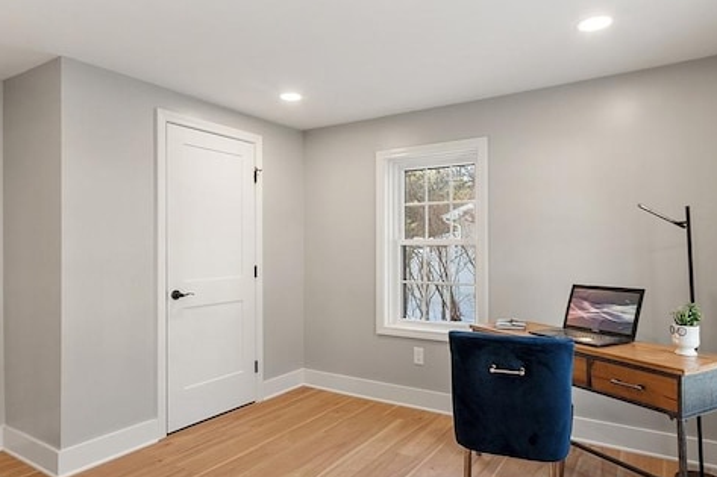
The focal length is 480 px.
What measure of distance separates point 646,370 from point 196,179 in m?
2.95

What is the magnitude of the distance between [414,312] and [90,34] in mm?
2857

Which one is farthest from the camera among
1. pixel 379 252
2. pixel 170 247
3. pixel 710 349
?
pixel 379 252

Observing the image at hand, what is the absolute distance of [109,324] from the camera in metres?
2.89

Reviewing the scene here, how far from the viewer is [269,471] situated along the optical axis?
2677 millimetres

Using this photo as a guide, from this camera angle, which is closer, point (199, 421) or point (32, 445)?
point (32, 445)

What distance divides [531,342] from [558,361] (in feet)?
0.41

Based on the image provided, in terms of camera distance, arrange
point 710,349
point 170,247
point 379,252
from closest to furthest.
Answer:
point 710,349
point 170,247
point 379,252

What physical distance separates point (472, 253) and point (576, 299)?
3.09ft

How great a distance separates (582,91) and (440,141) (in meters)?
1.03

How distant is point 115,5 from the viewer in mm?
2151

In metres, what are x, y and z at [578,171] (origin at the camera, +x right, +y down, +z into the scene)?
(1.42, -0.43, 3.03)

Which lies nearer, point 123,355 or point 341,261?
point 123,355

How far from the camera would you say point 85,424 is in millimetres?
2767

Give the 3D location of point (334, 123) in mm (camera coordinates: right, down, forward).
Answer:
(-204, -990, 4123)

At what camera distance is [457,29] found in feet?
7.68

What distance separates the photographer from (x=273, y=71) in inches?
115

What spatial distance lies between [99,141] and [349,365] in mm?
2517

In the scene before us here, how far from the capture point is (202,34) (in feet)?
7.93

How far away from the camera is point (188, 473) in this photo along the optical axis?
267 cm

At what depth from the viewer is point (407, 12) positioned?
2.18 meters

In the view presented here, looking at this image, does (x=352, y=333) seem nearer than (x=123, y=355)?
No

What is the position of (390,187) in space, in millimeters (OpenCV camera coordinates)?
(268, -425, 3946)
